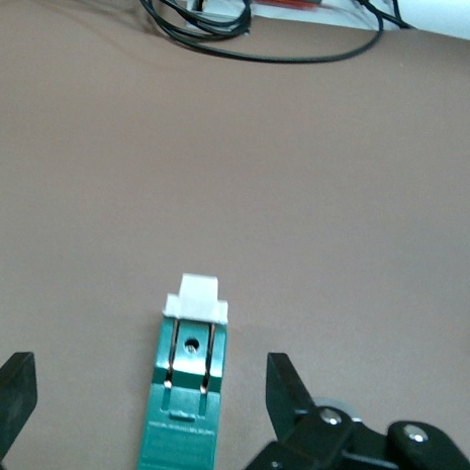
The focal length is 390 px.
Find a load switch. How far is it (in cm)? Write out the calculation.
Location: (190, 405)
Edges: (153, 370), (221, 379)
Apparent size = √((221 − 153)² + (379 − 370)²) = 69 px
True size ≈ 4.0 cm
Depth = focal length × true size / apparent size = 390 × 4.0 / 69 = 22.6 cm
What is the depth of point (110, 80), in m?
0.414
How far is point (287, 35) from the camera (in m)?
0.462
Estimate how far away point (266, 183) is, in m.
0.352
